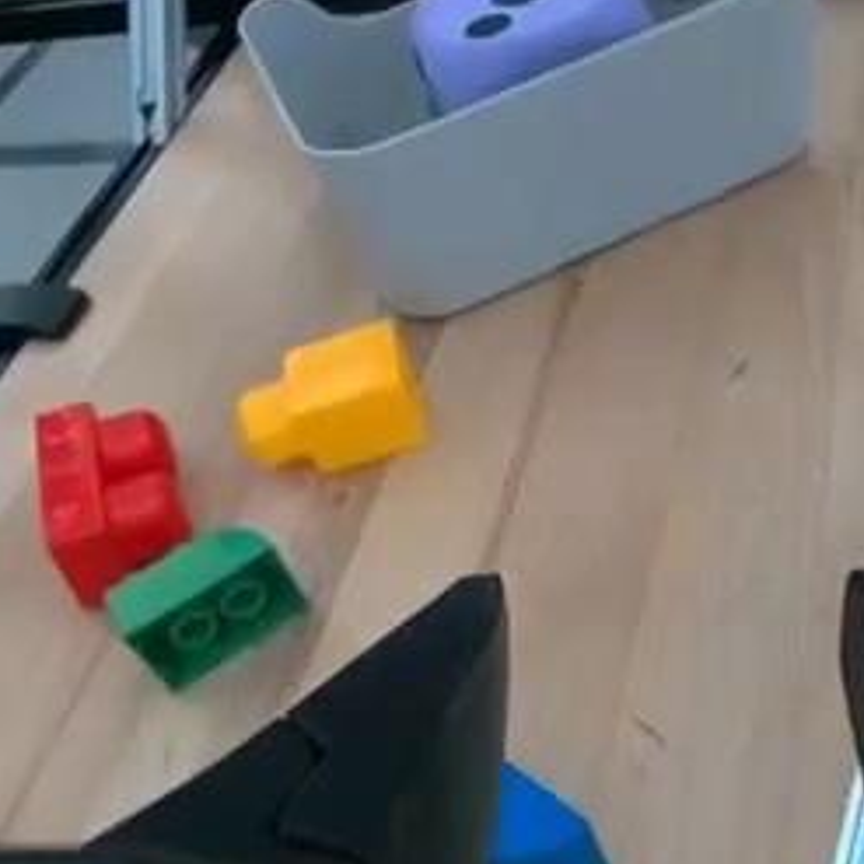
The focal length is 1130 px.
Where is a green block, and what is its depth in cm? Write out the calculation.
Pixel: (201, 606)
Endpoints: (135, 646), (277, 556)
Size in pixels = sqrt((277 - 135)**2 + (646 - 556)**2) = 168 px
True size ~ 4.6 cm
Distance = focal length * true size / size in pixels = 1130 * 4.6 / 168 = 30.9 cm
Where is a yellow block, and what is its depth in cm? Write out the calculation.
Pixel: (334, 418)
Endpoints: (241, 435), (414, 377)
Size in pixels = sqrt((414 - 241)**2 + (435 - 377)**2) = 182 px
True size ~ 6.1 cm
Distance = focal length * true size / size in pixels = 1130 * 6.1 / 182 = 37.9 cm
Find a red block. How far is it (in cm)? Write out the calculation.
Pixel: (117, 519)
Endpoints: (43, 515), (175, 484)
Size in pixels = sqrt((175 - 43)**2 + (515 - 484)**2) = 136 px
True size ~ 4.0 cm
Distance = focal length * true size / size in pixels = 1130 * 4.0 / 136 = 33.2 cm
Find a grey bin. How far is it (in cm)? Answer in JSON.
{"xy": [491, 190], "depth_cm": 37.8}
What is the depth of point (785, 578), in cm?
31.4
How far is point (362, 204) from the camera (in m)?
0.372
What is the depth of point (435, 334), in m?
0.413
